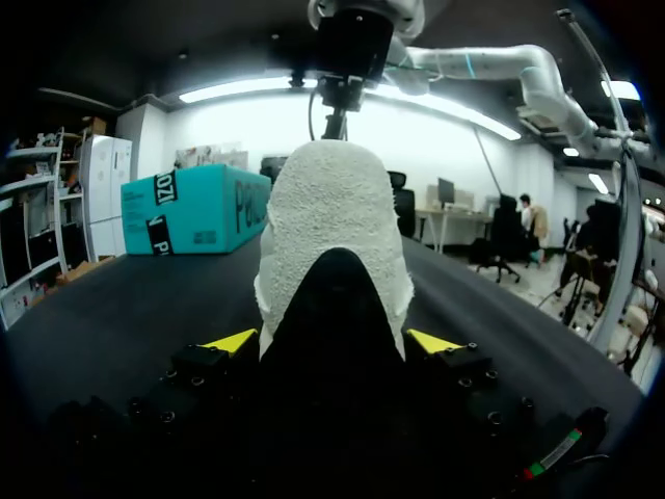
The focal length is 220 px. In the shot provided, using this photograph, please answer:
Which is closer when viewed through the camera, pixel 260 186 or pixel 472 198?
pixel 260 186

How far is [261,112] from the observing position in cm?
259.9

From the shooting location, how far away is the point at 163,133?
2.453 metres

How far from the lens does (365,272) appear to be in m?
0.081

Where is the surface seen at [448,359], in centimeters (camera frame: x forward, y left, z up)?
(6.6, -4.2, -3.8)

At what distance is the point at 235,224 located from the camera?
1.264 feet

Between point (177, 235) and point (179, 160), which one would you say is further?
point (179, 160)

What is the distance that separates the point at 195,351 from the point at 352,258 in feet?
0.239

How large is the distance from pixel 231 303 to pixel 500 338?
241mm

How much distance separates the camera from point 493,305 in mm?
185

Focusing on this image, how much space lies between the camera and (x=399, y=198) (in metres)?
1.882

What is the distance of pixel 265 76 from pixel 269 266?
3.136 metres

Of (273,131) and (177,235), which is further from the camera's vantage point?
(273,131)

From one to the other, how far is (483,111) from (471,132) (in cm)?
56.2

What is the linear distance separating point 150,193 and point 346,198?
42.6 cm

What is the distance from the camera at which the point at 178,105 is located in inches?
90.77

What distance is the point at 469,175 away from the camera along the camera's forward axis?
122.93 inches

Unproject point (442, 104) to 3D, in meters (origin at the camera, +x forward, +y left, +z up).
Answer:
(2.512, -1.676, 2.359)

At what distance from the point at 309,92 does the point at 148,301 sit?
3.465m

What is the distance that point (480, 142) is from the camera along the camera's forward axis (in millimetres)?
2990

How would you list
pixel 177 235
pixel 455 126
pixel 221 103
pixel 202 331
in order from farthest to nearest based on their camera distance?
1. pixel 455 126
2. pixel 221 103
3. pixel 177 235
4. pixel 202 331

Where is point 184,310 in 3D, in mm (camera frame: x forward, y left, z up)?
(167, 141, -51)

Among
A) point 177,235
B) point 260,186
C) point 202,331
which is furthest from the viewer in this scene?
point 260,186
